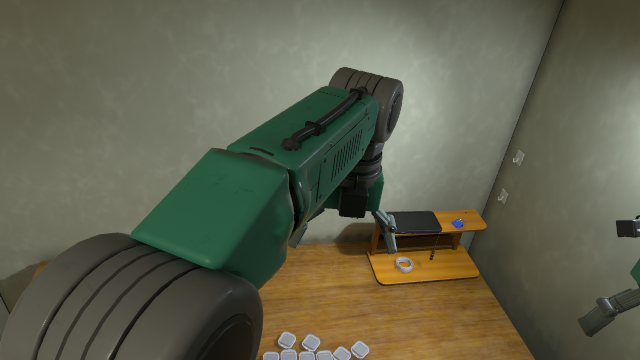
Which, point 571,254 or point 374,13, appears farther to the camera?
point 571,254

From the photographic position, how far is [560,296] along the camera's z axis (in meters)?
1.038

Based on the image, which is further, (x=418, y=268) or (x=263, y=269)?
(x=418, y=268)

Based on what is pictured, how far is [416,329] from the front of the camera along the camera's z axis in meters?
1.059

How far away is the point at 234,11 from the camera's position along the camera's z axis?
34.68 inches

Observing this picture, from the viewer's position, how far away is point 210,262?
22.3 centimetres

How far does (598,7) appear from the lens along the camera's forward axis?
90.4 cm

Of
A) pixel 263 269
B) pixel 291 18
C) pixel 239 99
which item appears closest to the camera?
pixel 263 269

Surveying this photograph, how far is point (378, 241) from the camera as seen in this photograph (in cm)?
131.4

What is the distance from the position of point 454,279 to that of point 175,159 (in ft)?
2.677

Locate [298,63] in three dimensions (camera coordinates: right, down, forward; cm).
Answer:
(-4.9, -26.3, 96.8)

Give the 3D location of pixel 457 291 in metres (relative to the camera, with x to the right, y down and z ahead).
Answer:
(0.376, 0.305, 1.173)

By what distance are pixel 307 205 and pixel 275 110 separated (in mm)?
753

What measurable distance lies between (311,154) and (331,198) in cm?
22.7

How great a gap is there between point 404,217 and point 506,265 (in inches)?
13.83

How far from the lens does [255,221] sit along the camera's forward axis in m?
0.246

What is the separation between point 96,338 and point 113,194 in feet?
3.230

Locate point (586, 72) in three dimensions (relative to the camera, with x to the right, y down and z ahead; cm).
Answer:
(58.4, -23.5, 94.0)

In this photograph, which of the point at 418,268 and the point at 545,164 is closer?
the point at 545,164

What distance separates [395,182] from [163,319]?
1069 mm

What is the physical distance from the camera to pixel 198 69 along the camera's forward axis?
0.935 metres

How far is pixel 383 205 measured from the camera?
1.259 metres

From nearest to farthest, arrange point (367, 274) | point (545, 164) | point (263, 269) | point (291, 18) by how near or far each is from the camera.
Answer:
point (263, 269)
point (291, 18)
point (545, 164)
point (367, 274)
